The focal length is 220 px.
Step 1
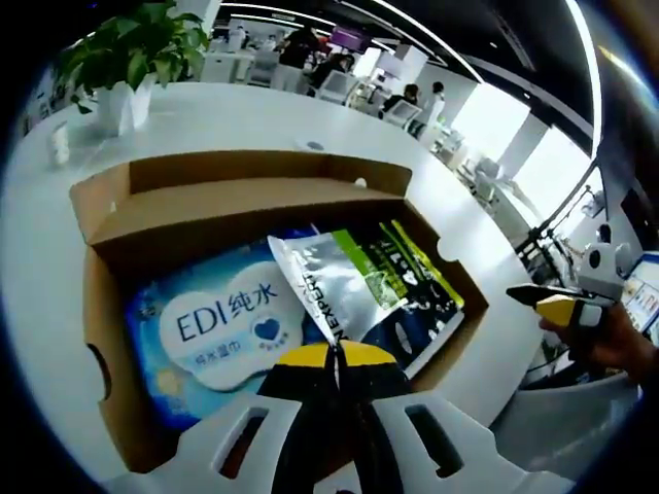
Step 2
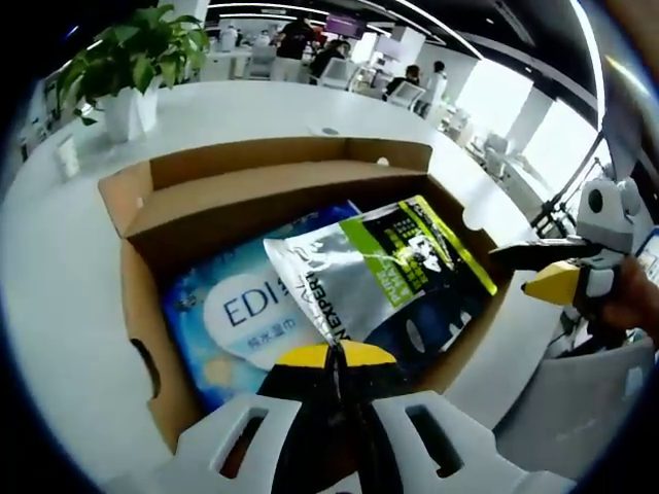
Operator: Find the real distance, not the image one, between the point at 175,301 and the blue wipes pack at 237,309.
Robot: 5.0 centimetres
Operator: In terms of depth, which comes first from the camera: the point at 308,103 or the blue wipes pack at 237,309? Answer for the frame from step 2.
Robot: The blue wipes pack at 237,309 is nearer.
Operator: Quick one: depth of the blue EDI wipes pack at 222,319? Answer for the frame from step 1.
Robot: 11.9 centimetres or so.
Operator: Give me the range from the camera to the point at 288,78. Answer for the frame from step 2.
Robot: That's 206.3 centimetres.
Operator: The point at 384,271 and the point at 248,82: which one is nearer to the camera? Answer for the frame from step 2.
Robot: The point at 384,271 is nearer.
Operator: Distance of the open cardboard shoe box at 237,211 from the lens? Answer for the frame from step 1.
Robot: Roughly 13.3 centimetres from the viewpoint.
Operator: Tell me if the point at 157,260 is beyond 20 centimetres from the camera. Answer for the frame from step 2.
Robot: Nope.
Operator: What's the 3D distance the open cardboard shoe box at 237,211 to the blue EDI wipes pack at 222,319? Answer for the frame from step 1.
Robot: 7.1 centimetres
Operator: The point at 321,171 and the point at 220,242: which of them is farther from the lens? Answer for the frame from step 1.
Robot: Farther: the point at 321,171
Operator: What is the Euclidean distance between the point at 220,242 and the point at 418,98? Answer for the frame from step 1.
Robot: Estimated: 370.3 centimetres.
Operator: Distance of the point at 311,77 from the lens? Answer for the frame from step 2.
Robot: Roughly 209.8 centimetres.
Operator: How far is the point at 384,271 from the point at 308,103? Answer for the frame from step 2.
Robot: About 63.3 centimetres apart.
